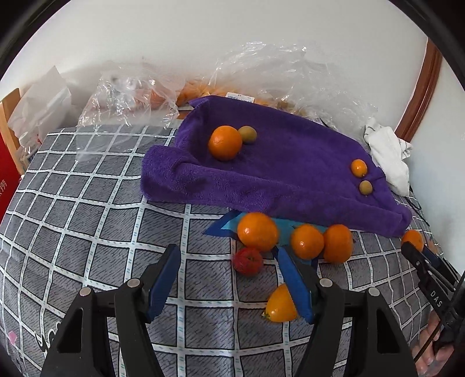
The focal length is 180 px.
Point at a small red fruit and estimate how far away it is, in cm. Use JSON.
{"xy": [248, 261], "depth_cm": 12.7}
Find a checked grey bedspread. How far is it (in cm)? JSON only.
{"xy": [87, 203], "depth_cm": 14.3}
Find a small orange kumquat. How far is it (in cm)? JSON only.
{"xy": [359, 167], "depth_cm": 25.3}
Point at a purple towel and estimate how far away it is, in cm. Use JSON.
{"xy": [291, 174], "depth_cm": 22.2}
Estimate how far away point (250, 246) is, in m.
0.138
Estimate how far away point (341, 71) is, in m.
0.312
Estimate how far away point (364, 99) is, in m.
0.359
